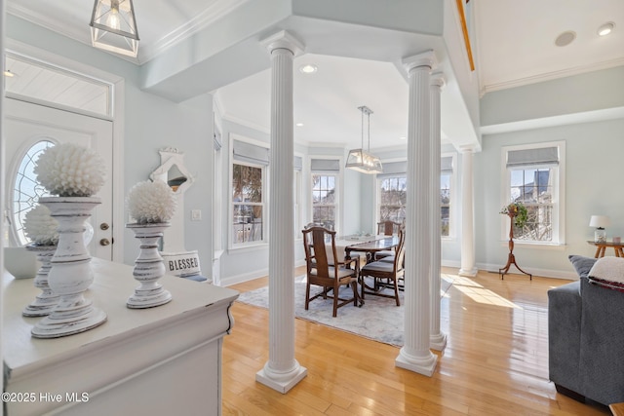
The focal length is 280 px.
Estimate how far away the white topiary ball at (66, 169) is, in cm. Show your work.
Opposite edges: (34, 169), (106, 169)
Actual size: about 15.5 cm
Size in pixels = 106 - 34 = 72 px
Depth = focal length * actual size / size in pixels = 280 * 15.5 / 72 = 60.3 cm
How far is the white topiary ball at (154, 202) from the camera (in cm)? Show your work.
Opposite edges: (127, 203), (176, 203)
Actual size: about 14.0 cm
Size in pixels = 176 - 127 = 49 px
Depth = focal length * actual size / size in pixels = 280 * 14.0 / 49 = 80.0 cm
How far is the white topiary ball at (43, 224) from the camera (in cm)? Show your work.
Opposite edges: (40, 204), (40, 245)
Actual size: about 11.2 cm
Size in pixels = 245 - 204 = 41 px
Depth = focal length * actual size / size in pixels = 280 * 11.2 / 41 = 76.5 cm
